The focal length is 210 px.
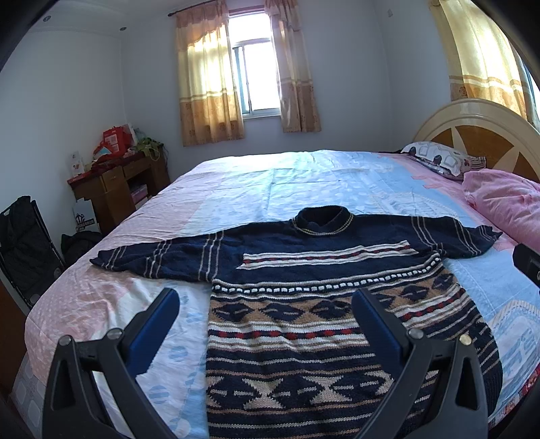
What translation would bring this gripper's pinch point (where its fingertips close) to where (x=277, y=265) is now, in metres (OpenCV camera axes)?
(0.026, 0.031, 0.263)

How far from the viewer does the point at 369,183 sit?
757 mm

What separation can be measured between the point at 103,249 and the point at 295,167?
0.942 m

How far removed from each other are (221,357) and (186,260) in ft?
0.852

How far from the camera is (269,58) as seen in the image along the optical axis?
169.9 cm

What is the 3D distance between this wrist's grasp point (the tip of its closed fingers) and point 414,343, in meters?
0.096

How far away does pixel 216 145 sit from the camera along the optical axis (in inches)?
85.80

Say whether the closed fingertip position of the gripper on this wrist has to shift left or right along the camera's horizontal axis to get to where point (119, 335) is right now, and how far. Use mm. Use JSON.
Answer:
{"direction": "left", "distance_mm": 59}

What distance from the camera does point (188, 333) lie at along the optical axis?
27.3 centimetres

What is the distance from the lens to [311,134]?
2.043m

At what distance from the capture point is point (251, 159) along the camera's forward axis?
1.330m

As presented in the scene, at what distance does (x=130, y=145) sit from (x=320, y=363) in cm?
267.8

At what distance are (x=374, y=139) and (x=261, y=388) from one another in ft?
8.215

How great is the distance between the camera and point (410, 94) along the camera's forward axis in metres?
1.295

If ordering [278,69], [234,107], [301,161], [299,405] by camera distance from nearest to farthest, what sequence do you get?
[299,405], [301,161], [278,69], [234,107]

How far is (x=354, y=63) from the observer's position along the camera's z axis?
157.5 cm

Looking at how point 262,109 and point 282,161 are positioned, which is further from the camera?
point 262,109

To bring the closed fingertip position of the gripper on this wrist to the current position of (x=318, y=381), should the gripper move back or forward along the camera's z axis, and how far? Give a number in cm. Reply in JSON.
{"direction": "forward", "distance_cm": 5.4}

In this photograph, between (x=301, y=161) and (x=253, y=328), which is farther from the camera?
(x=301, y=161)

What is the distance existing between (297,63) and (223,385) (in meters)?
2.411

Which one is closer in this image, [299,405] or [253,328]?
[299,405]

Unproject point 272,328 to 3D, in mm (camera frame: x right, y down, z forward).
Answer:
(11, 133, 261)

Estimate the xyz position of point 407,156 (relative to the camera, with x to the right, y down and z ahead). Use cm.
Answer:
(100.7, -51.9, 113.3)

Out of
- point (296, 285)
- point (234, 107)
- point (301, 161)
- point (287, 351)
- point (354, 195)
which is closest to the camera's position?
point (287, 351)

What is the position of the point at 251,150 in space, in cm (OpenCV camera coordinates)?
(-13.8, -89.6, 218.2)

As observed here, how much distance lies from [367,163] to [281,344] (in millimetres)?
1121

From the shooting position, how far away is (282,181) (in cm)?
85.5
